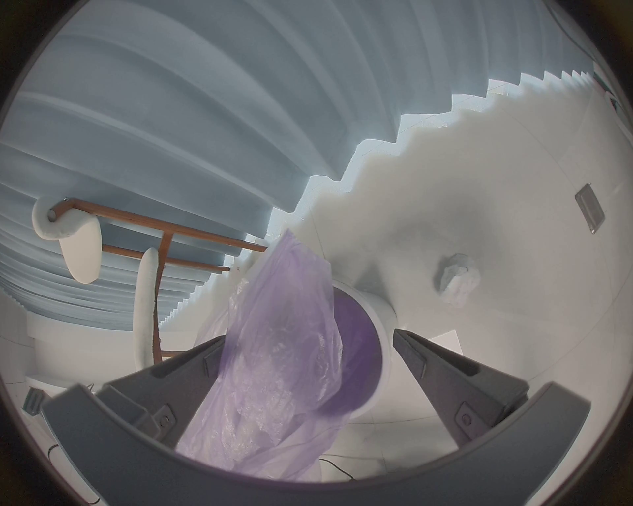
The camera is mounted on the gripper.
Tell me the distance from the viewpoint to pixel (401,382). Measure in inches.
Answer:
That's 12.7 inches.
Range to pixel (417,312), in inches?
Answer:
It's roughly 13.5 inches from the lens.
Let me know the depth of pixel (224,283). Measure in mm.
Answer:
Its depth is about 852 millimeters.
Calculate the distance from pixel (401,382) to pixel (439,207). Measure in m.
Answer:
Estimated: 0.431 meters.
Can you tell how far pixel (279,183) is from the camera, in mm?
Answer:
Depth: 510 millimeters.
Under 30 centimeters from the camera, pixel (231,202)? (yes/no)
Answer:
No.
